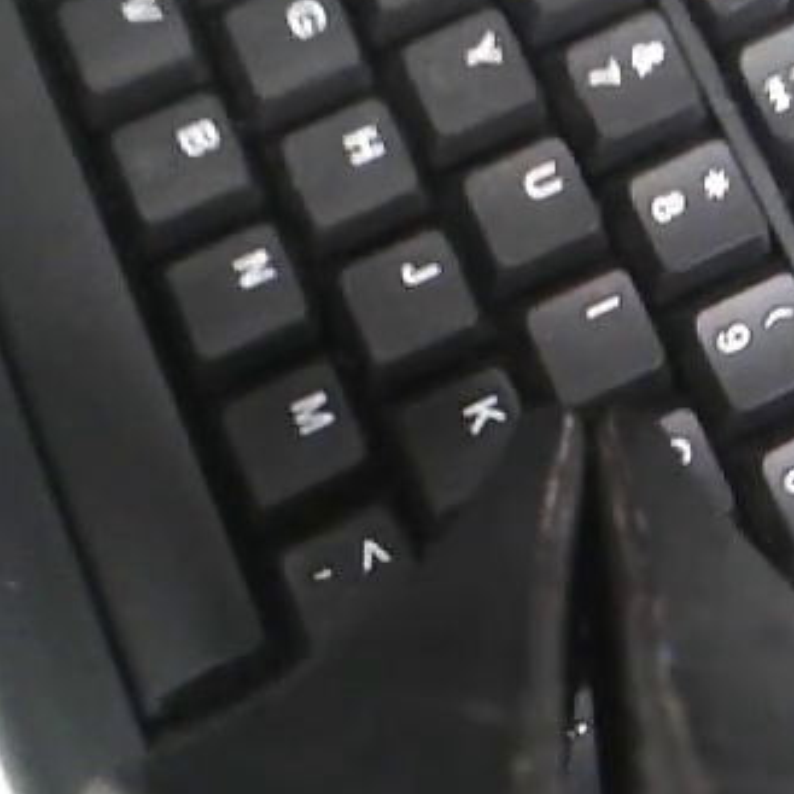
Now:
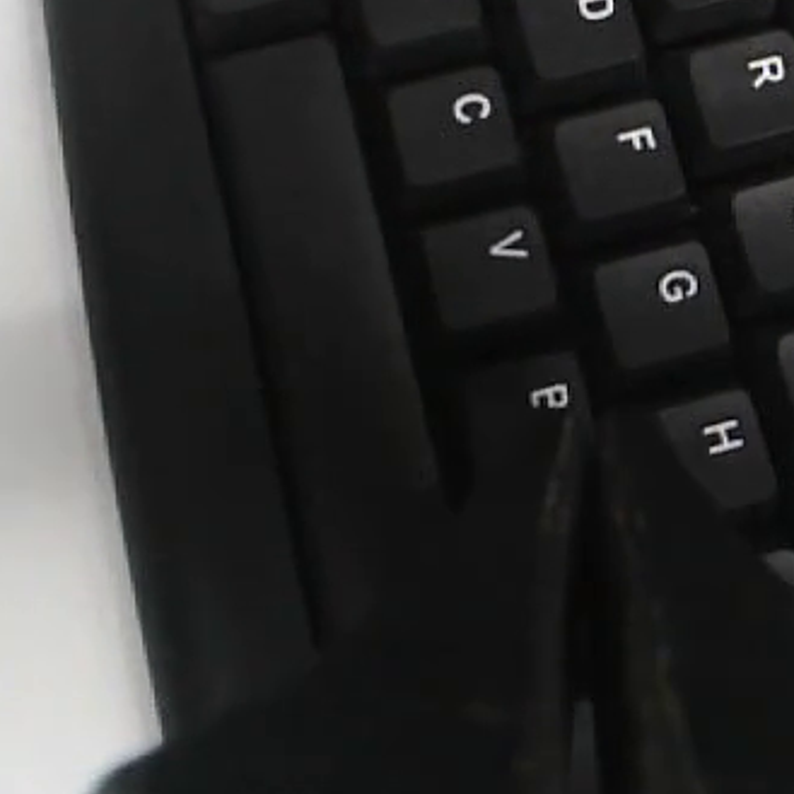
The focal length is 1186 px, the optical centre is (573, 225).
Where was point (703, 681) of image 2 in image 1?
on the gripper
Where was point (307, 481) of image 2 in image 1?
out of view
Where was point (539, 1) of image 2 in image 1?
out of view
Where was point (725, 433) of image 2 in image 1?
[366, 142]
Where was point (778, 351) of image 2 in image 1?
[406, 62]
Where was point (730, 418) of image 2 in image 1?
[369, 129]
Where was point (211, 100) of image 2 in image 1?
out of view
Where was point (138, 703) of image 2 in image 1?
out of view
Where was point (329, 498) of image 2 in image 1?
[4, 260]
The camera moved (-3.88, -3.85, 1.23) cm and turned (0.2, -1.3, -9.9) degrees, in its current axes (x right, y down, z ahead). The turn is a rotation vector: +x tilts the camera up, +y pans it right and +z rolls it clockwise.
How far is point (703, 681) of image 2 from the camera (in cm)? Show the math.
In image 1: it moves with the camera, so can't triangulate
Estimated depth ≈ 6.7 cm
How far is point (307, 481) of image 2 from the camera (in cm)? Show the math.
In image 1: out of view, so can't triangulate
Estimated depth ≈ 13.9 cm
